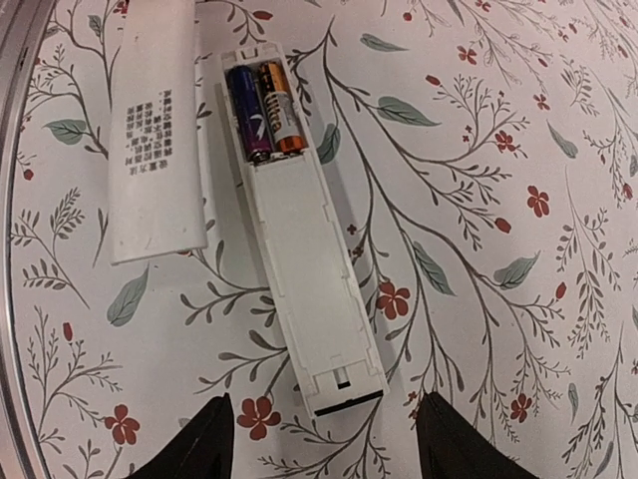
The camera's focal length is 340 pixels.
- Could you check if the table seen at <499, 299> is closer to the camera than 30 centimeters? (yes/no)
- yes
- How far off is pixel <458, 375> from whoever took this picture?
- about 13.3 centimeters
- I'd like to know the distance between pixel <137, 407> and pixel <72, 179>.
- about 11.2 centimeters
- what is distance between the table seen at <499, 299> and the remote seen at <315, 270>
- about 9.0 centimeters
